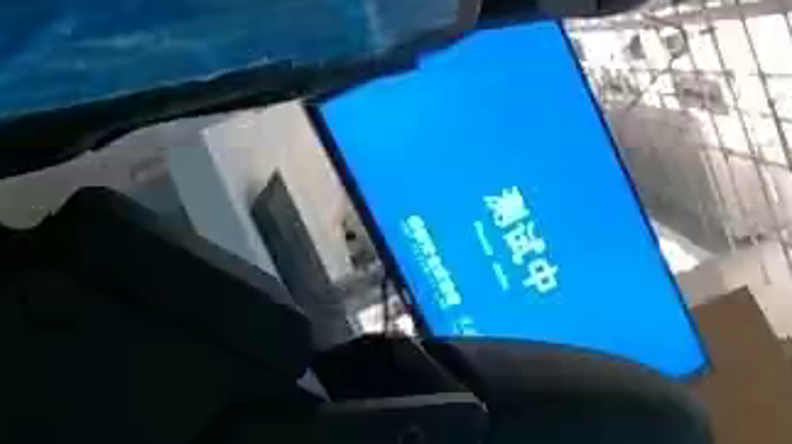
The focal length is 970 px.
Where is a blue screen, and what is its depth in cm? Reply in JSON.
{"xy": [508, 214], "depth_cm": 127.2}
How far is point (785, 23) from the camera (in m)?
4.566
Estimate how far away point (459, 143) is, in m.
1.253
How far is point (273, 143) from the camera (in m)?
1.400
